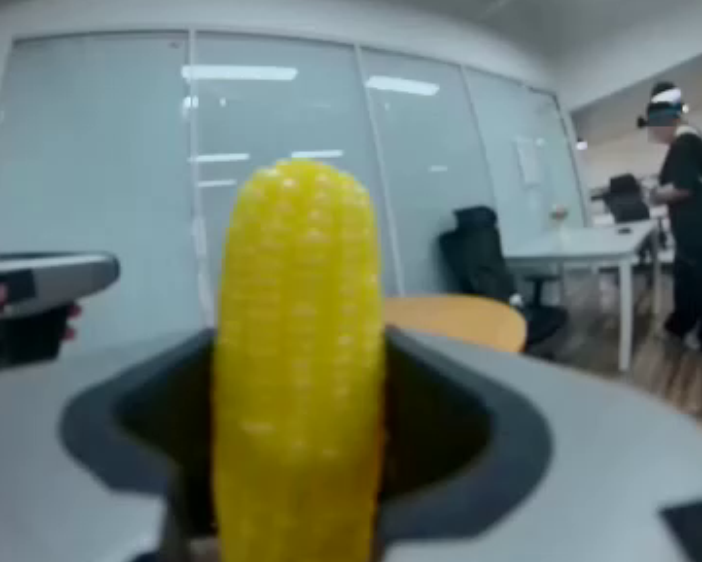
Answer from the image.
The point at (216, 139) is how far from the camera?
approx. 49.9 in
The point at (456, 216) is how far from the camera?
approx. 74.0 in
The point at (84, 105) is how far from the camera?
approx. 35.8 in
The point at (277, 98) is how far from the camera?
approx. 54.6 in
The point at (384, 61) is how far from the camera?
approx. 67.4 in
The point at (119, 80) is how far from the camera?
approx. 38.1 in
